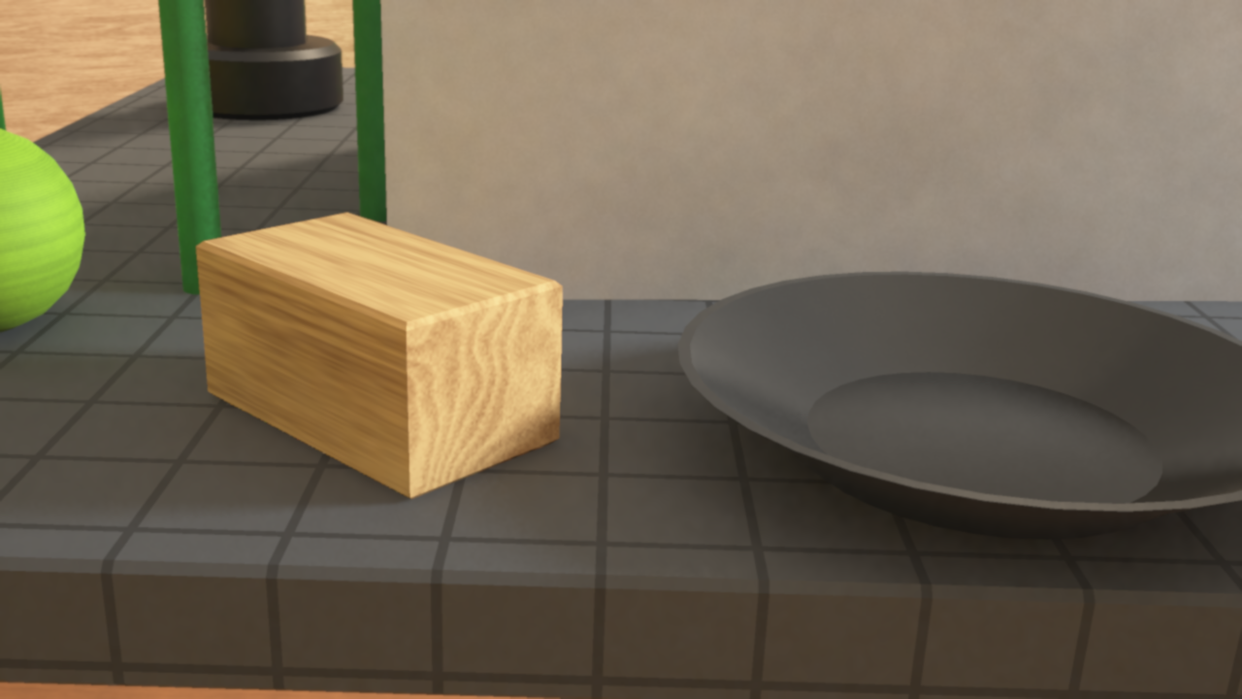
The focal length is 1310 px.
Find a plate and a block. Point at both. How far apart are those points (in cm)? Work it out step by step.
Plate: at (980, 398), depth: about 34.9 cm
Block: at (383, 348), depth: about 28.3 cm
Offset in the image plane: about 14.7 cm
Depth offset = 34.9 - 28.3 = 6.6 cm
Straight-line distance = sqrt(offset in the image plane^2 + depth offset^2) = sqrt(14.7^2 + 6.6^2) = 16.1 cm
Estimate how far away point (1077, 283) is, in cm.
44.3
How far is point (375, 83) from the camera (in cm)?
48.9
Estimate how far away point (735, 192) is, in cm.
42.0
